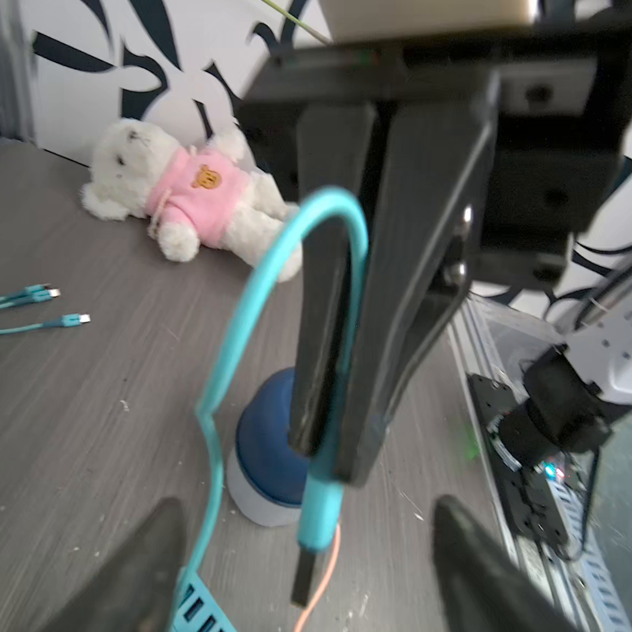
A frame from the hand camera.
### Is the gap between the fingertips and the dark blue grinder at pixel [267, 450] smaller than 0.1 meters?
no

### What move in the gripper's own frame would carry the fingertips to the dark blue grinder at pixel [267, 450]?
0.023 meters to the left; 0.106 meters down; 0.122 meters forward

